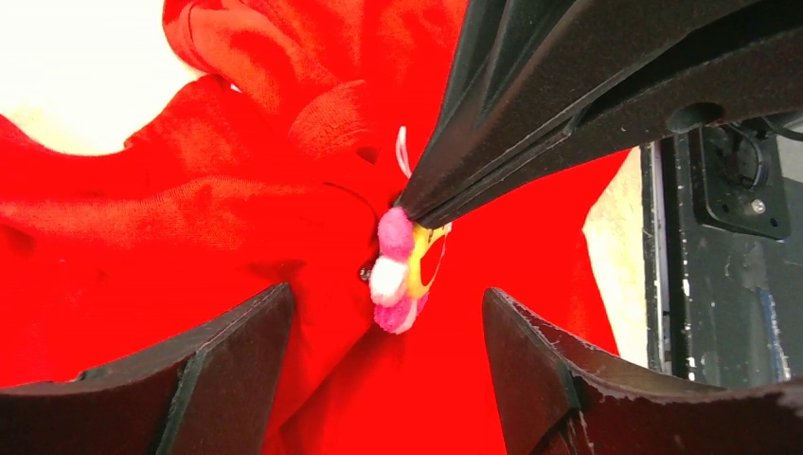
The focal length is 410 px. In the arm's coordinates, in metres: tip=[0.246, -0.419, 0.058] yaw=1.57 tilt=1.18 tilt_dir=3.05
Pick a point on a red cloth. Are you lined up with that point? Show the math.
Red cloth: at (151, 231)
Where the gripper would land if lowered vertically: (386, 296)
Offset right in the image: about -0.083 m
Offset up in the image: about 0.020 m
Image right, in the arm's axes = (cos(yaw), sin(yaw)) = (cos(1.57), sin(1.57)) = (0.001, 1.000)
Image up, in the arm's axes = (-sin(yaw), cos(yaw)) = (-1.000, 0.001)
Move = offset right * image right + offset up * image up = -0.083 * (0.001, 1.000) + 0.020 * (-1.000, 0.001) = (-0.020, -0.083) m
Target = tip + move = (0.246, -0.419) + (-0.020, -0.083) = (0.226, -0.502) m
Length of the move = sqrt((-0.020)^2 + (-0.083)^2) = 0.085 m
Lined up (within 0.02 m)? 0.085 >= 0.02, so no
